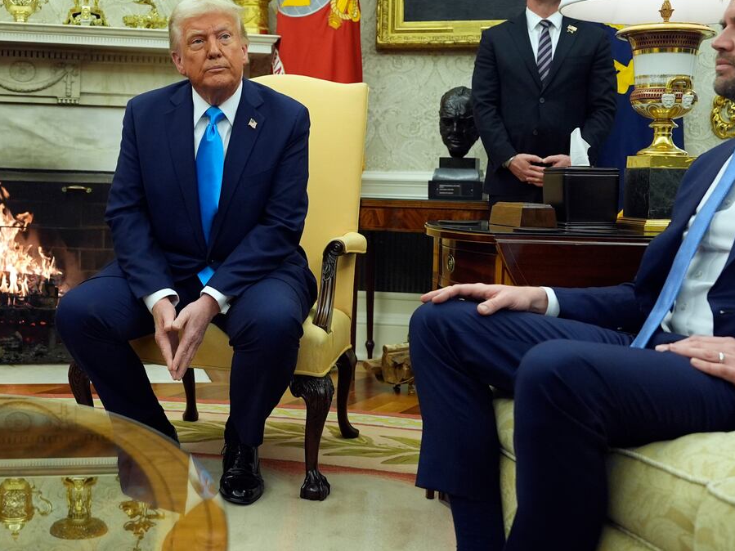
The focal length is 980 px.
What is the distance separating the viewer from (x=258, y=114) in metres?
2.91

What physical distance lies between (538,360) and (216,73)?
1606 millimetres

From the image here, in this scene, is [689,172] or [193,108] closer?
[689,172]

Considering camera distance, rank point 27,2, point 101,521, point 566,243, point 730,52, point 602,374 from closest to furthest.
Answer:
1. point 101,521
2. point 602,374
3. point 730,52
4. point 566,243
5. point 27,2

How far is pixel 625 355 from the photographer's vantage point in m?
1.62

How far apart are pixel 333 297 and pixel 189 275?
1.48 ft

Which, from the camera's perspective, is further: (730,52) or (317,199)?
(317,199)

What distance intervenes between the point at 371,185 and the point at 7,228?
185 centimetres

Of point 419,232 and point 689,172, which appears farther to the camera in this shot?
point 419,232

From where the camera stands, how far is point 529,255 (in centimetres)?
252

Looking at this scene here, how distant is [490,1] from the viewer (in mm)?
4934

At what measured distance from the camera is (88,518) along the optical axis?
1340 millimetres

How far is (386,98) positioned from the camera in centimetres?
513

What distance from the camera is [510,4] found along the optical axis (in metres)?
4.93

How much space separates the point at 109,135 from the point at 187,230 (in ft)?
6.80

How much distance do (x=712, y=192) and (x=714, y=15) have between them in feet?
2.95

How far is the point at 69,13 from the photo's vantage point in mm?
4607

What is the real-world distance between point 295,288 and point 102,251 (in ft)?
7.29

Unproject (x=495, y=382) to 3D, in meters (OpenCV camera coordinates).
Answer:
(0.24, 0.21, 1.93)

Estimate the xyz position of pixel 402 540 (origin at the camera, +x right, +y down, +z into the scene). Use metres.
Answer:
(0.08, 0.65, 2.45)

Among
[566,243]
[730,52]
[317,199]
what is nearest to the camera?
[730,52]

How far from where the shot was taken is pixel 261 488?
2734mm

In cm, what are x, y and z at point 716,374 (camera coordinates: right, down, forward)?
(55, 16, 163)
